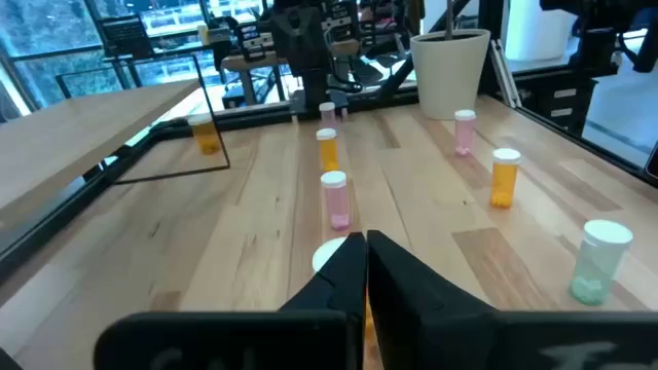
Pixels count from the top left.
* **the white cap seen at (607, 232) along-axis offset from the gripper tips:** 10.4 cm
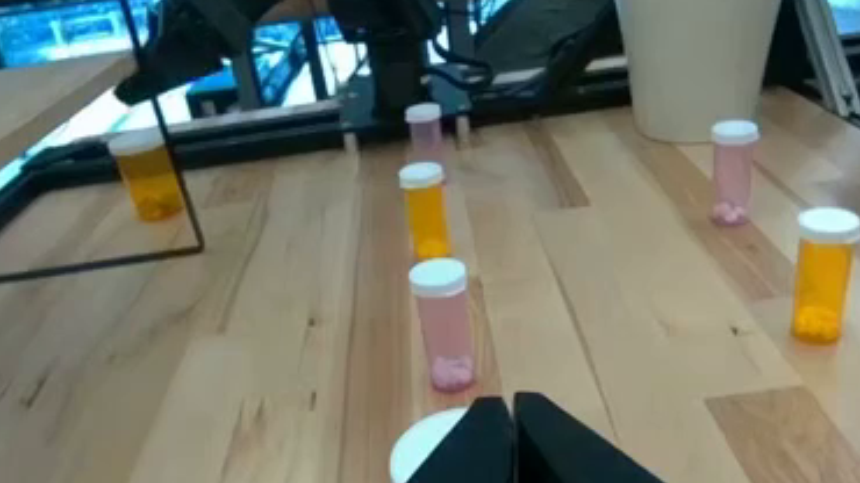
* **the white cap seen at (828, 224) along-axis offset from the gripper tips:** 23.3 cm
